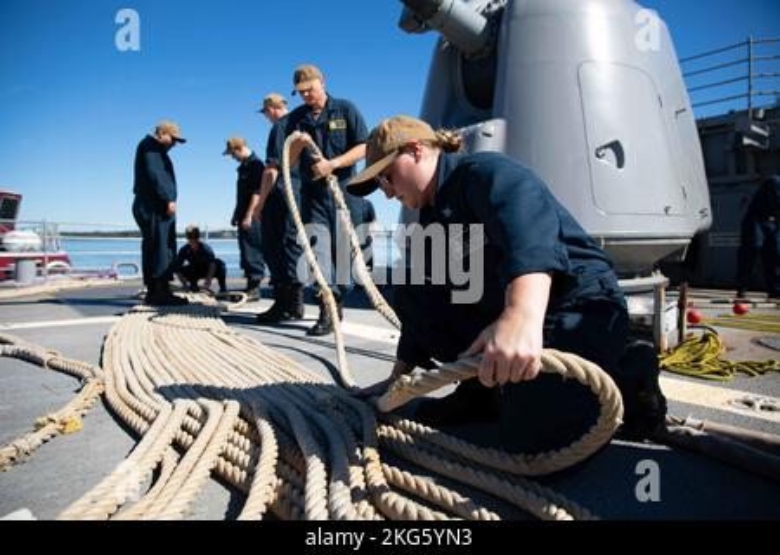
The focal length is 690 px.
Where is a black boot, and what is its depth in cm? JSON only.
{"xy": [640, 392], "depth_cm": 184.5}
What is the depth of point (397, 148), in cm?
177.9
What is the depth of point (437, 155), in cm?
182.8
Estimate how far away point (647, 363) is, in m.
1.852
